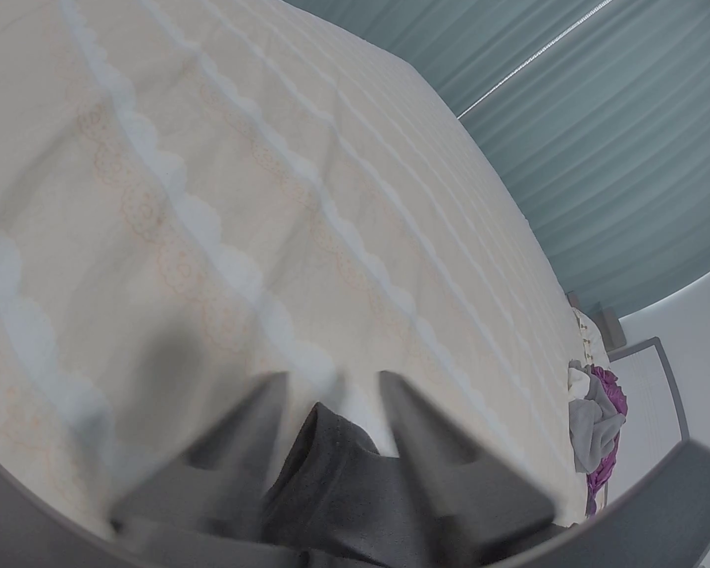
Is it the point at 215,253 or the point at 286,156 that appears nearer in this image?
the point at 215,253

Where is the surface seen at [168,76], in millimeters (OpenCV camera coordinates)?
(-114, -124, 101)

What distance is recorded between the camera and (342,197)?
17.1 centimetres

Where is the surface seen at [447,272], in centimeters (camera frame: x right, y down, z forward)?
(8.7, -1.0, 23.8)

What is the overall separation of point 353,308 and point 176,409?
97 mm

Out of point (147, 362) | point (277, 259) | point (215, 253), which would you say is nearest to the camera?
point (147, 362)

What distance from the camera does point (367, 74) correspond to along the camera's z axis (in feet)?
1.168

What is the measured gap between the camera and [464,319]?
0.230 metres

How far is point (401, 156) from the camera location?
27.4 centimetres

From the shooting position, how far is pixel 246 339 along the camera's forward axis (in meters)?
0.098

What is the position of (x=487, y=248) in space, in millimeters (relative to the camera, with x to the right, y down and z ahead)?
(200, -49, 365)

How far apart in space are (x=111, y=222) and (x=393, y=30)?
1710 mm

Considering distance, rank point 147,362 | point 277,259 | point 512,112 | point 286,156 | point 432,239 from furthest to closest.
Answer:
point 512,112 > point 432,239 > point 286,156 > point 277,259 > point 147,362

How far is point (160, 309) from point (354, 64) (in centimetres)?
46.2

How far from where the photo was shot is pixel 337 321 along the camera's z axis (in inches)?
5.24

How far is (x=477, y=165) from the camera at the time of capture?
0.670 meters

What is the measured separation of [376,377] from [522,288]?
429 mm

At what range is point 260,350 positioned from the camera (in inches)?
3.95

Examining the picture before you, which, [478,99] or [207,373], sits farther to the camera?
[478,99]

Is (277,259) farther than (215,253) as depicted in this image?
Yes

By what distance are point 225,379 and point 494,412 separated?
234mm

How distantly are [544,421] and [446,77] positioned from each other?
1.517 meters

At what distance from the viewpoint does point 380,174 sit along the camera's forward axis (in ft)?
0.723
